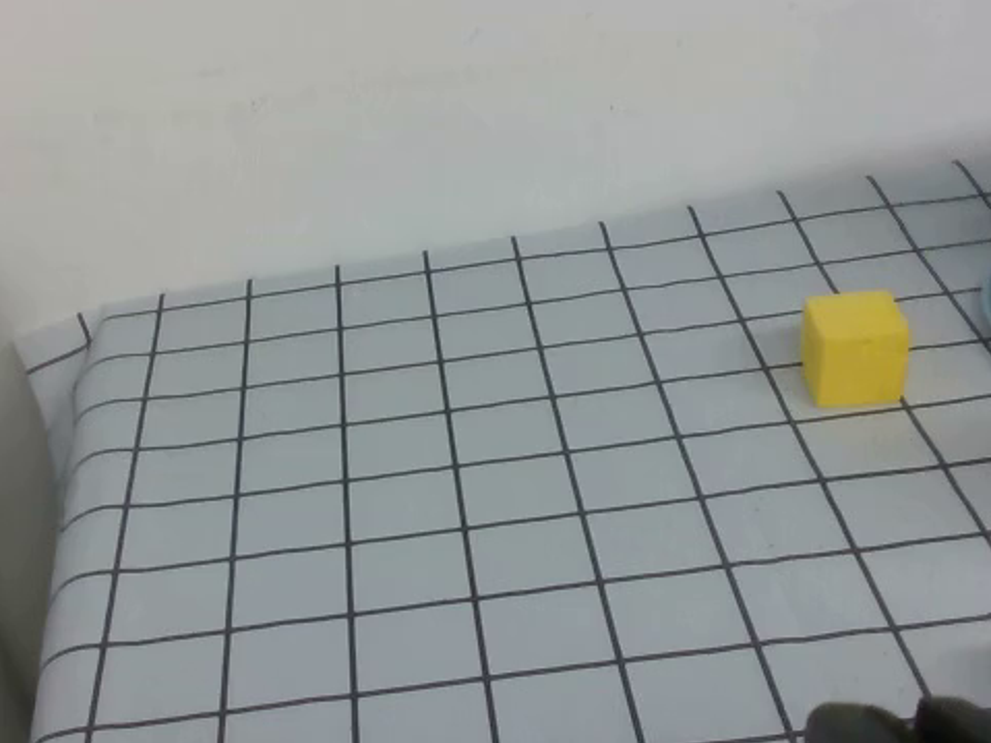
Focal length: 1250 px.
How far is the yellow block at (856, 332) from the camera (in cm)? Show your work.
Real size ≈ 5.3 cm
Edges: (856, 292), (856, 408)
Size in pixels = 408 − 292 = 116 px
Distance = focal length × real size ÷ size in pixels = 1250 × 5.3 ÷ 116 = 57.1 cm
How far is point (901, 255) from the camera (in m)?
0.673
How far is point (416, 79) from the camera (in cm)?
67.7
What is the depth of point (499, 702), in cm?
47.0
